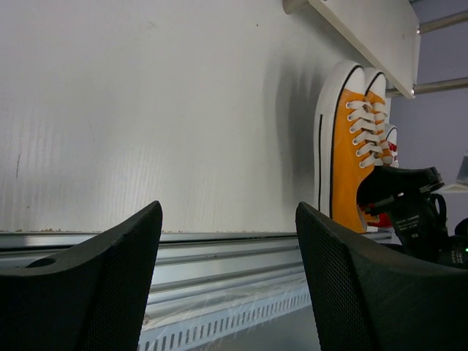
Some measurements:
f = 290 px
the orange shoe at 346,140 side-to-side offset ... 15.6cm to the right
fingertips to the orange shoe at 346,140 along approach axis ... 20.1cm
